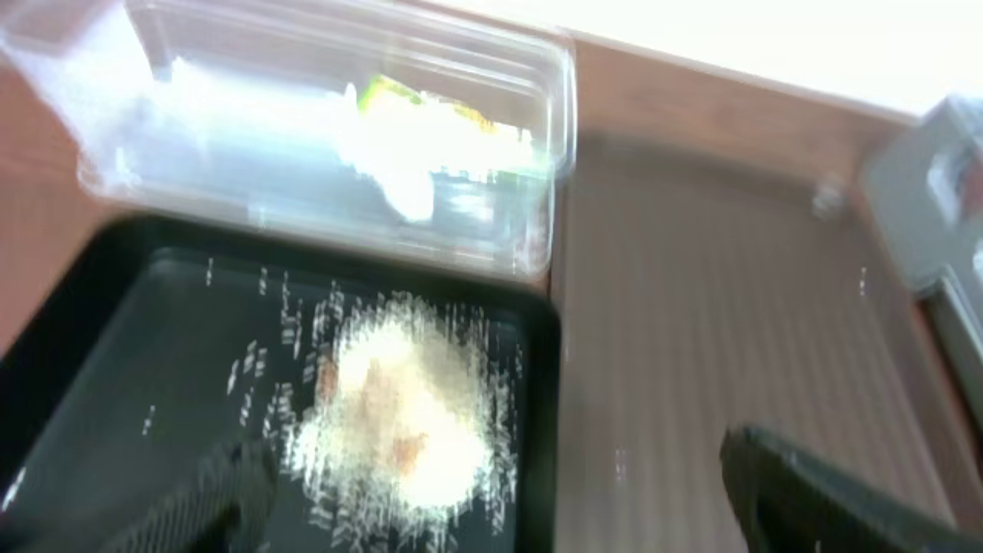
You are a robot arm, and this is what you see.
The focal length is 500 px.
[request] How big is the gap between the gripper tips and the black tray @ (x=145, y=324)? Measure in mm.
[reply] 282 millimeters
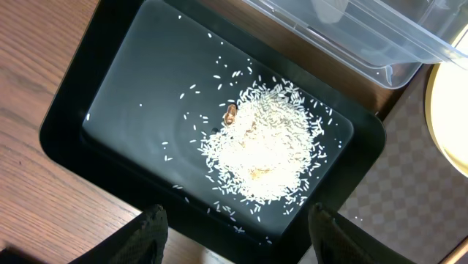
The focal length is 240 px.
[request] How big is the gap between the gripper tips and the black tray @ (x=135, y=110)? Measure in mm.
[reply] 191 millimeters
